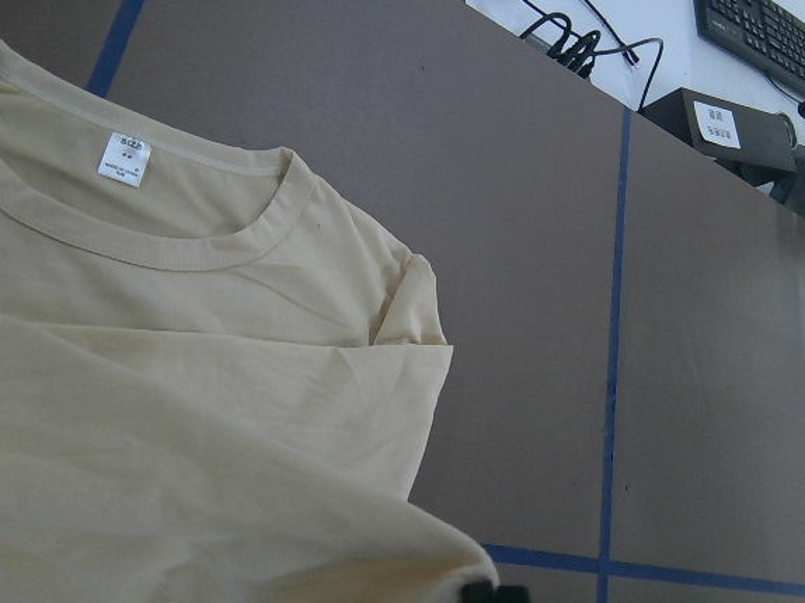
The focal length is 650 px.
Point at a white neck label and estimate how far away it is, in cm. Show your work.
Location: (126, 156)
Opposite edges: (117, 180), (132, 138)
Span in pixels = sqrt((132 - 117)^2 + (180 - 138)^2) = 45 px
Physical span: about 2.5 cm
Depth = focal length * physical span / span in pixels = 650 * 2.5 / 45 = 36.1 cm
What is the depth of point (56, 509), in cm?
26.9
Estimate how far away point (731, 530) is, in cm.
56.0
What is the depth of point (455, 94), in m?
0.495
